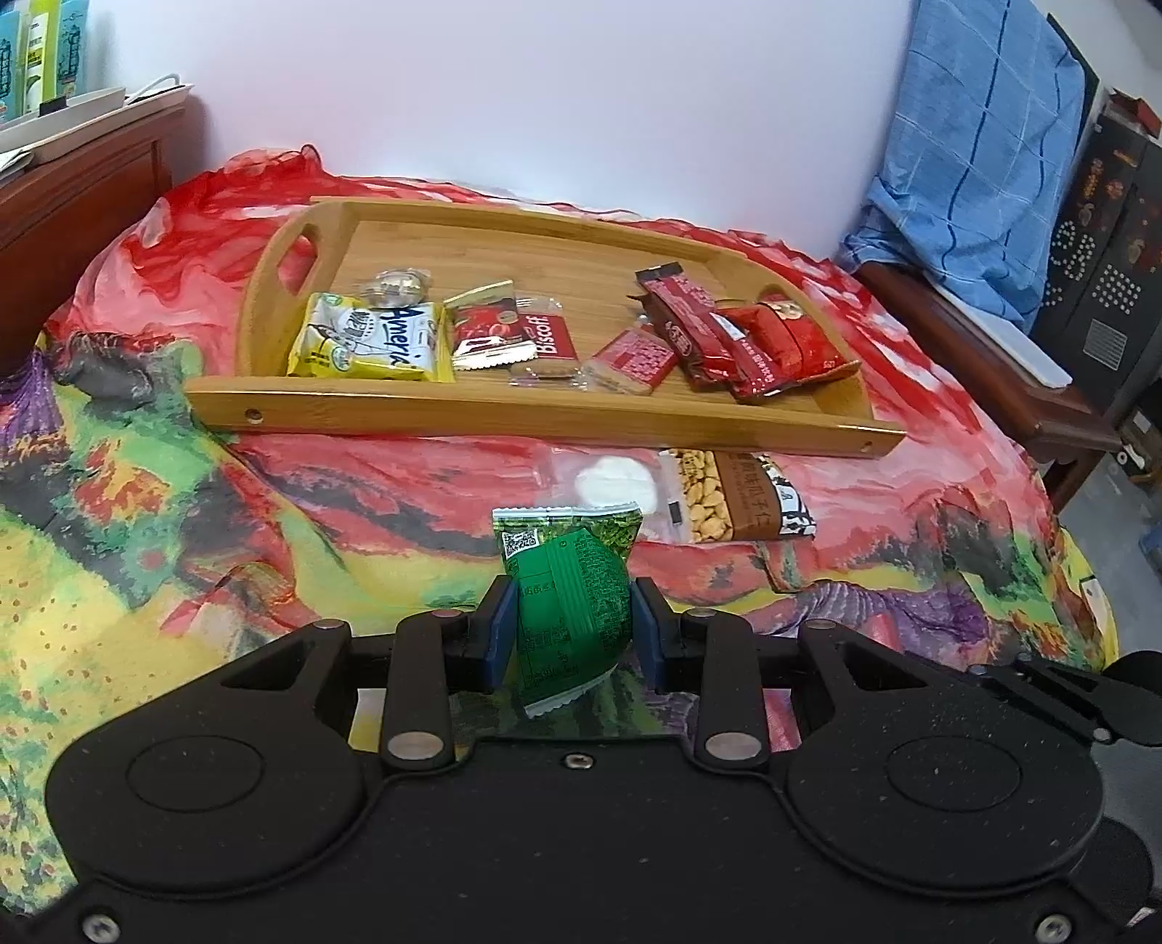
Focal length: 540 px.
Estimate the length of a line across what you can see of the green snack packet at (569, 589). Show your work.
Real size ~ 5.7 cm
Endpoints: (567, 509), (574, 699)
Apparent size = sqrt((574 - 567)**2 + (699 - 509)**2) = 190 px
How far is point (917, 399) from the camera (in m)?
0.396
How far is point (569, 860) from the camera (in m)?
0.043
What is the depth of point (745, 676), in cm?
7.7
